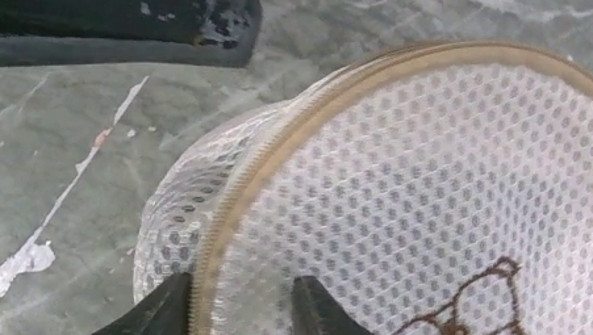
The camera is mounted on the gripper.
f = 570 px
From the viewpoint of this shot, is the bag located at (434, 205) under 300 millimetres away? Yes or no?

Yes.

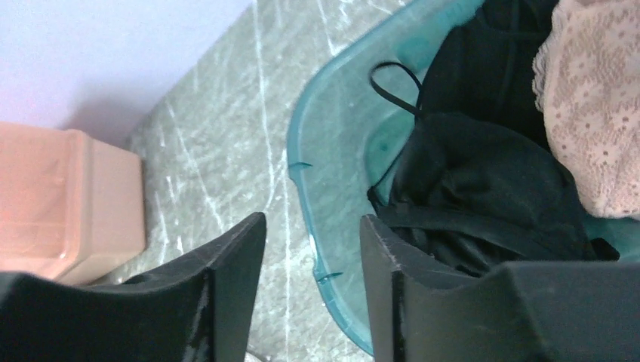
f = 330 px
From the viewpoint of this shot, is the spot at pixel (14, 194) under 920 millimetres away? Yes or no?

Yes.

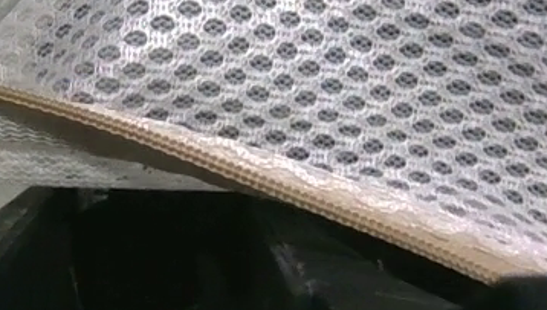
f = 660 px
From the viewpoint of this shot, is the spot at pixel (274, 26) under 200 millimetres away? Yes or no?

Yes.

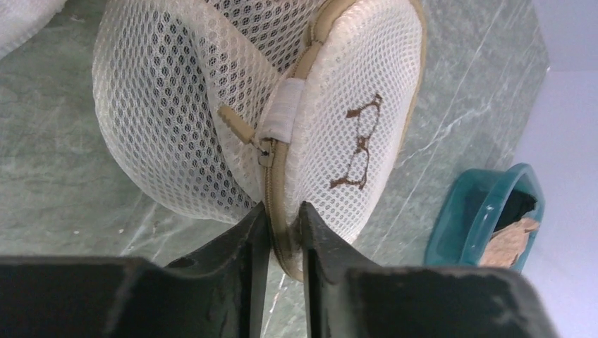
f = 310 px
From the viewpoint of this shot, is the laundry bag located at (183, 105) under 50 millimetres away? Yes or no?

No.

